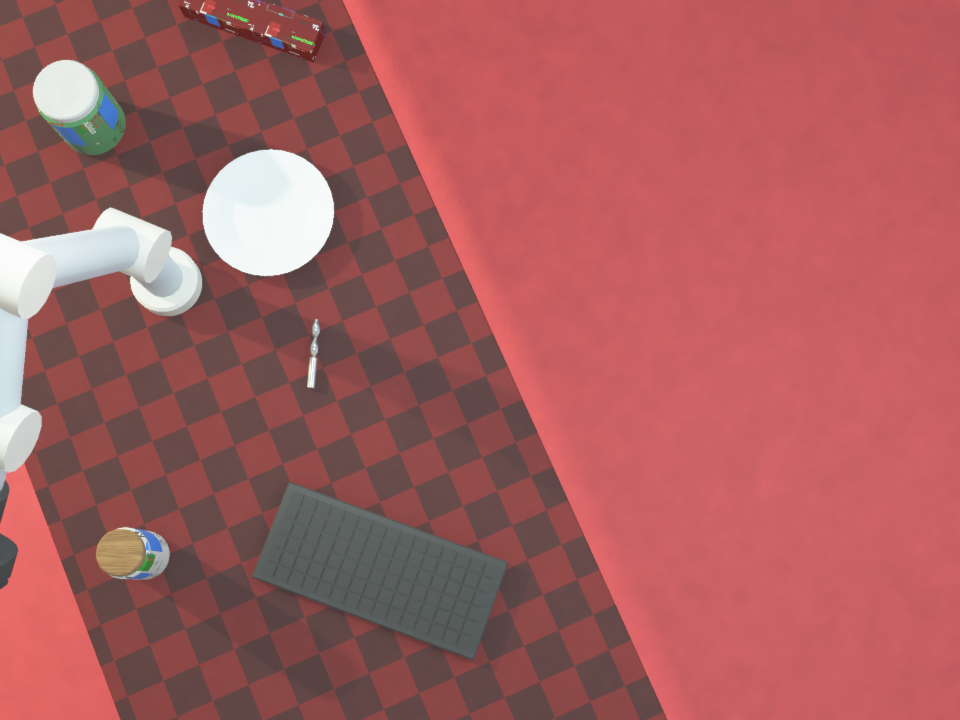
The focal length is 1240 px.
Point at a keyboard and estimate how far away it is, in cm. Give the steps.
Location: (380, 570)
Edges: (271, 529), (490, 611)
Size in the image = sqrt((490 - 271)^2 + (611 - 529)^2) = 234 px
Real size ≈ 29.9 cm
Distance from the camera = focal length * real size / size in the image = 1240 * 29.9 / 234 = 158.4 cm
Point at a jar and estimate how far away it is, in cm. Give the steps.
Location: (79, 107)
Edges: (45, 67), (112, 147)
Size in the image = sqrt((112 - 45)^2 + (147 - 67)^2) = 104 px
Real size ≈ 13.8 cm
Distance from the camera = focal length * real size / size in the image = 1240 * 13.8 / 104 = 164.5 cm
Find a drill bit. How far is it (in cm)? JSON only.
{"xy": [313, 356], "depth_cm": 163.7}
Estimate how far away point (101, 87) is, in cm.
159.8
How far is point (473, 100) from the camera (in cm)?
249.9
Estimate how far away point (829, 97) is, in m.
2.502
